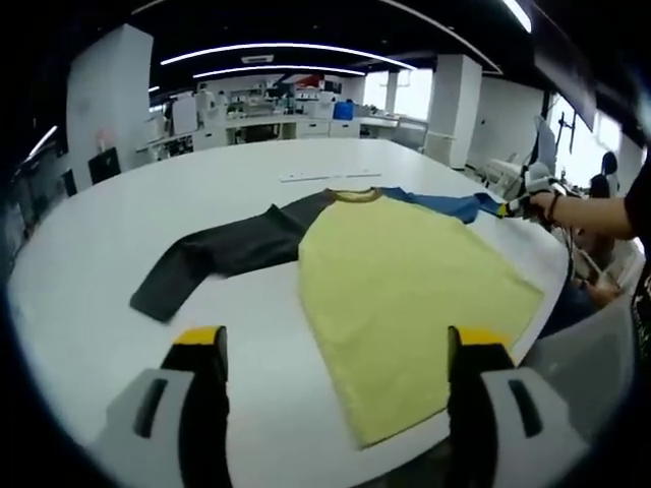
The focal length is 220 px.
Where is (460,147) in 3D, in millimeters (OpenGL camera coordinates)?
(2666, 1961, -3720)

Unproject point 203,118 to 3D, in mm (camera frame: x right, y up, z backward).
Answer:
(-1410, 1306, -1721)

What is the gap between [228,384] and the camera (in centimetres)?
14.7

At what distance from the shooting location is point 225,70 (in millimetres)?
4160

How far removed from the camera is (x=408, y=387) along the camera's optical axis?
158 millimetres

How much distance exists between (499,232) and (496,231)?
0.011m

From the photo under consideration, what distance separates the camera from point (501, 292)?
254 millimetres

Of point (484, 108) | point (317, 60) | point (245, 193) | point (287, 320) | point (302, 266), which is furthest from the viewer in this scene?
point (317, 60)

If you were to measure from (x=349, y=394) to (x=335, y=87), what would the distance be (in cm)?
578.4

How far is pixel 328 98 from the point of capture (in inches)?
86.06

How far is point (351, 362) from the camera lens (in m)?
0.181

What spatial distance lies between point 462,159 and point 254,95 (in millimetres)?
5721

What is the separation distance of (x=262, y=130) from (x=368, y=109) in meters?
3.215

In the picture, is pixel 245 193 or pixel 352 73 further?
pixel 352 73

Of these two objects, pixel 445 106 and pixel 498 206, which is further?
pixel 445 106

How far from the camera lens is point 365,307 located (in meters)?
0.235

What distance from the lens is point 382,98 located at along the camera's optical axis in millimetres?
5624

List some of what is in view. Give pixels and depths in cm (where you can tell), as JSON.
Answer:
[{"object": "shirt", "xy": [407, 286], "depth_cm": 26.4}, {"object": "blue sleeve", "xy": [437, 203], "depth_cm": 48.2}, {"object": "thin pale strip", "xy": [319, 176], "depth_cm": 57.1}, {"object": "dark grey sleeve", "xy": [209, 260], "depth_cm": 26.6}, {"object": "white table", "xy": [92, 263]}]
